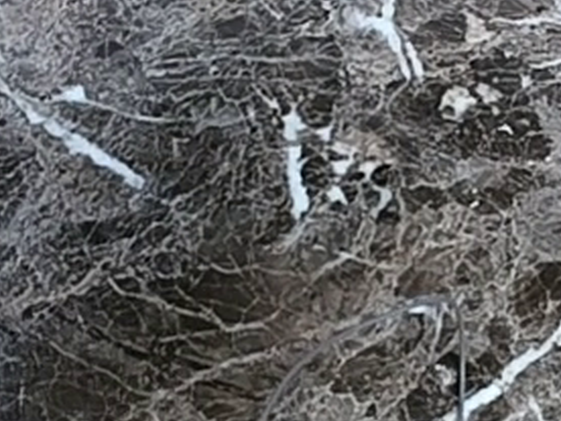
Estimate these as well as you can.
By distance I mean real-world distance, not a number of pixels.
- Compute the norm of the vector from the spot at <59, 84> to the spot at <39, 387>. Answer in a sentence.
- The segment joining the spot at <59, 84> and the spot at <39, 387> has a length of 4.1 inches.
- Estimate how far the spot at <411, 379> lies from the spot at <320, 289> in the physical scene. Answer in a sentence.
- The spot at <320, 289> and the spot at <411, 379> are 1.7 inches apart.
- Estimate the distance from the camera to the spot at <59, 84>. Answer in a sentence.
- The spot at <59, 84> has a depth from the camera of 9.4 inches.
- In this photo, does the spot at <320, 289> lie less than 5 inches from the point the shot was taken from? Write 1 for yes and 0 for no.
- 0
- If you stretched a string from the spot at <226, 173> straight to the spot at <499, 393>, how long would it be? Answer in a sentence.
- Taking depth into account, the spot at <226, 173> and the spot at <499, 393> are 4.9 inches apart.
